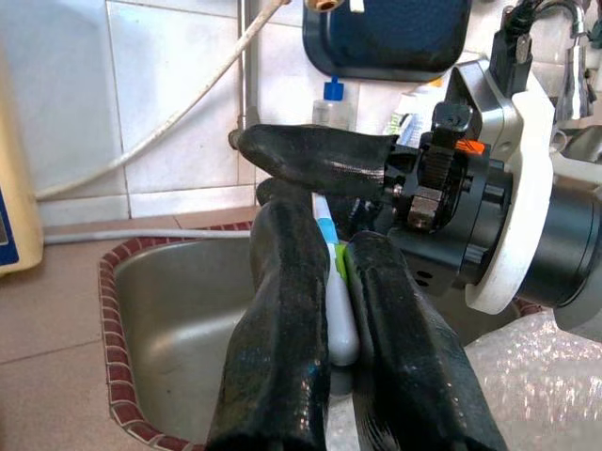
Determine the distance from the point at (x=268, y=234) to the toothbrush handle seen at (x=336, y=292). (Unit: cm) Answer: 2.2 centimetres
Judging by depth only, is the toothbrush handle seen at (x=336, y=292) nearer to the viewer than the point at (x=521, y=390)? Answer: yes
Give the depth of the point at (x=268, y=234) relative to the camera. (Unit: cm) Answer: 9.1 centimetres
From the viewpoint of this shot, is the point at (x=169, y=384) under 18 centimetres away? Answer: no
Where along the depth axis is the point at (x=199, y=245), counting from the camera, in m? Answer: 0.504 metres
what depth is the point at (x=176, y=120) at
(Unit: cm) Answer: 51.0 centimetres
